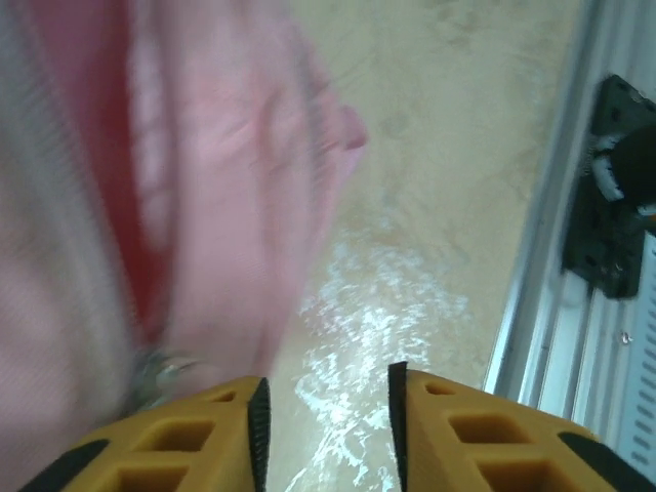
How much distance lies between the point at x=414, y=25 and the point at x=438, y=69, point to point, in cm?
approx. 3.9 cm

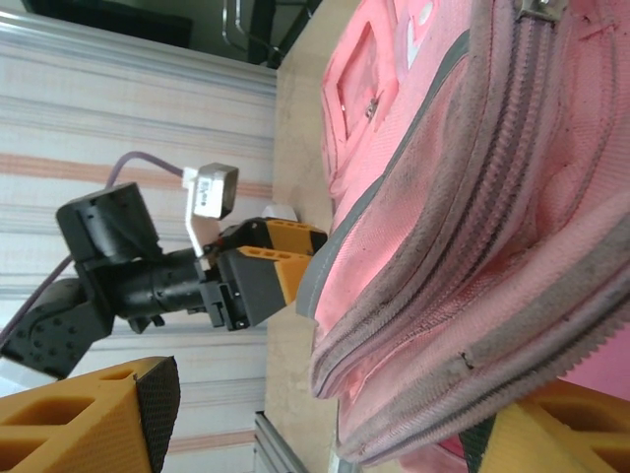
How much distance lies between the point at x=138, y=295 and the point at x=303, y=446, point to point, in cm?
approx. 37.4 cm

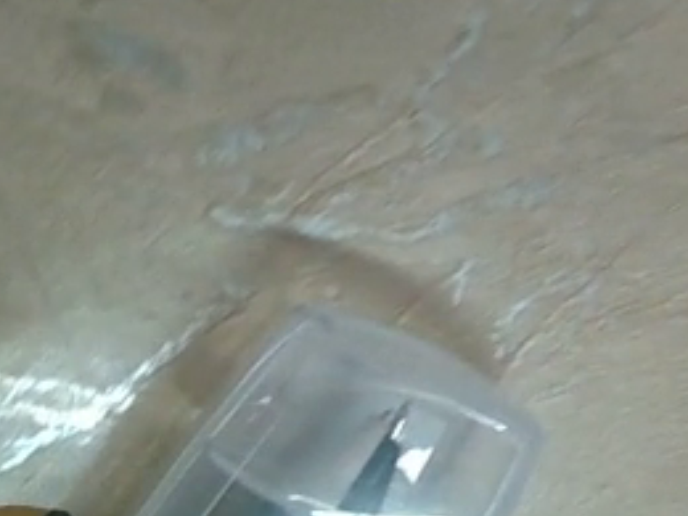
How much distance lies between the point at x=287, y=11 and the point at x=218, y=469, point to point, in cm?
approx. 5.9 cm

